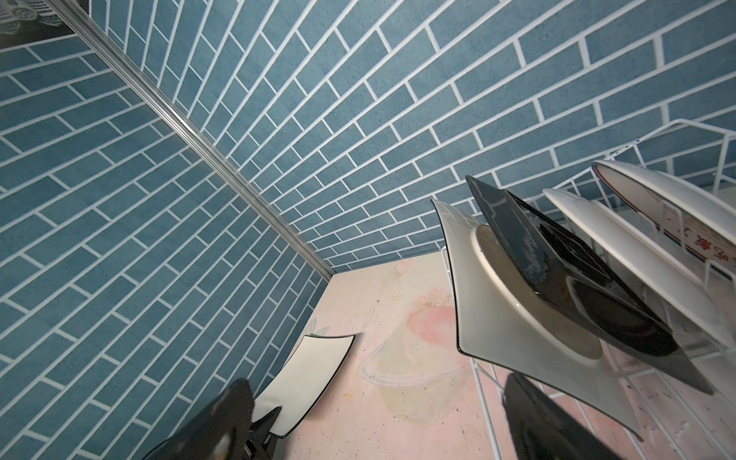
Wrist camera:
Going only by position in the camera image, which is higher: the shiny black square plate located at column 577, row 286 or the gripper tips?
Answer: the shiny black square plate located at column 577, row 286
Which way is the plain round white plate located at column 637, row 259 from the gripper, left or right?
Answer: right
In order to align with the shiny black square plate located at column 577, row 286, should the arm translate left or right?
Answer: right
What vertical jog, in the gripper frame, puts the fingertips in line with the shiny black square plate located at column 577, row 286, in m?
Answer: down: 0.036
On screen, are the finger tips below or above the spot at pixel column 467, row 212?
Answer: below
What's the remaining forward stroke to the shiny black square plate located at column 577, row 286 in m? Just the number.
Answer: 0.106
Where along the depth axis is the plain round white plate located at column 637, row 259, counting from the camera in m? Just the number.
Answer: 0.210
